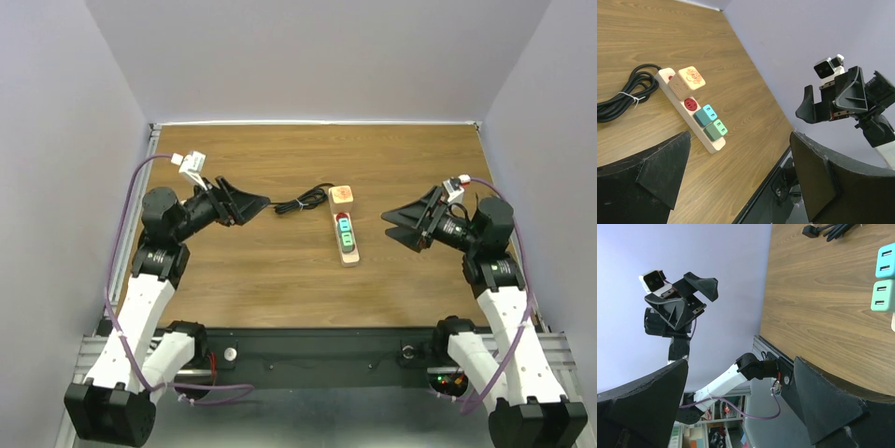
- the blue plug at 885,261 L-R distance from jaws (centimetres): 18.2 to the right
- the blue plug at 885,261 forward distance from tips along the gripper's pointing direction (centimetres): 13.9
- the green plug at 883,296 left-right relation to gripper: right
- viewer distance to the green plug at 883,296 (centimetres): 23.2
